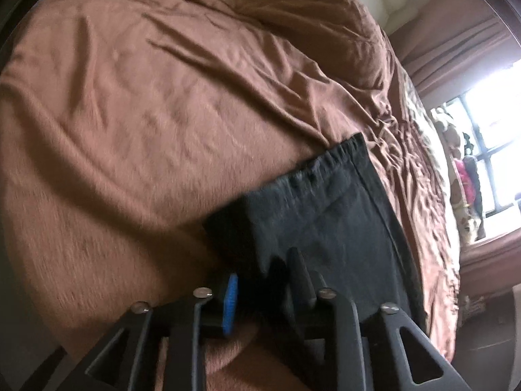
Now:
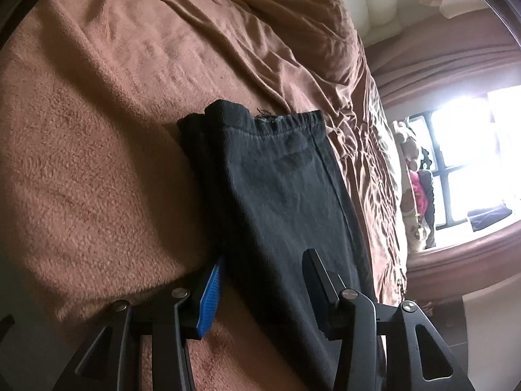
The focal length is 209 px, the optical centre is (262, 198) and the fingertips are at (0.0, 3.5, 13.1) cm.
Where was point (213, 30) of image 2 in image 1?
[223, 69]
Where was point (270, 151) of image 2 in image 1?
[310, 208]
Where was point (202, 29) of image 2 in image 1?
[211, 71]
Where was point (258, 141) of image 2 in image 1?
[295, 205]
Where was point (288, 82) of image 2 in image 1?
[321, 104]
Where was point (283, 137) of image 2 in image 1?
[323, 183]
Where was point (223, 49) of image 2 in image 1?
[240, 89]
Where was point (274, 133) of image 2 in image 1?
[313, 184]
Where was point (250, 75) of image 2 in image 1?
[277, 113]
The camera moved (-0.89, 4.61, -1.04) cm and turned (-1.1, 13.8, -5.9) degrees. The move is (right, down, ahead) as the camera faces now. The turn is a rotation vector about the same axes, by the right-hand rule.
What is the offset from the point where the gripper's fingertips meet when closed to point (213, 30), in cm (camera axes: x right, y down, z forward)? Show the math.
Same point in image 1: (223, 69)
Lens distortion: too large to triangulate
Estimated depth: about 15.2 cm
Right of the camera: about -4.8 cm
Down from the camera: about -16.6 cm
From the fingertips = (right, down, depth) - fingertips = (-4.8, -16.6, 15.2) - (0.0, 3.5, 13.1) = (-4.8, -20.1, 2.1) cm
Would closing now pinch that exact spot? no
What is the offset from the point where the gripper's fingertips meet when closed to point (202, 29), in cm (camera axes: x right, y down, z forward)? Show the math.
Same point in image 1: (211, 71)
Lens distortion: too large to triangulate
Estimated depth: about 14.8 cm
Right of the camera: about -5.9 cm
Down from the camera: about -16.5 cm
From the fingertips = (right, down, depth) - fingertips = (-5.9, -16.5, 14.8) - (0.0, 3.5, 13.1) = (-5.9, -20.0, 1.7) cm
Would closing now pinch that exact spot? no
